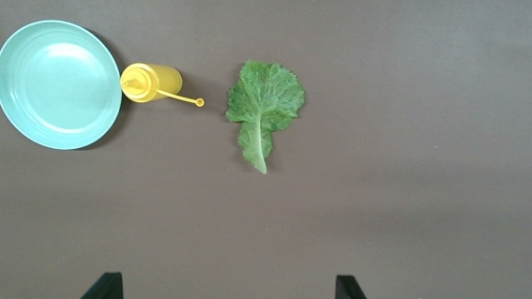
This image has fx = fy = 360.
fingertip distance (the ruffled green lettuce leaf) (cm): 42.4
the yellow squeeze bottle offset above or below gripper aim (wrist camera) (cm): up 11.0
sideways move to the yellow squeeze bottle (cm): left 11.1
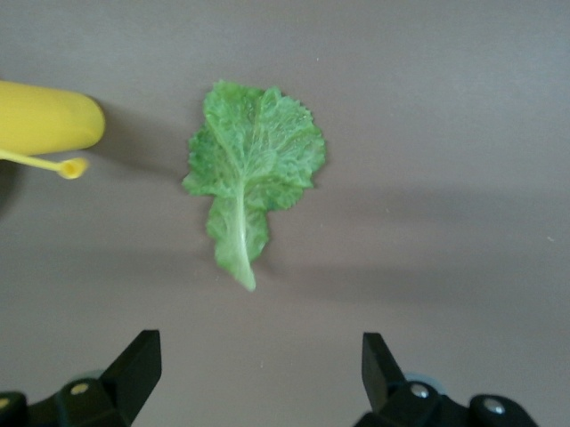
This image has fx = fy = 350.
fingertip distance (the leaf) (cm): 16.4
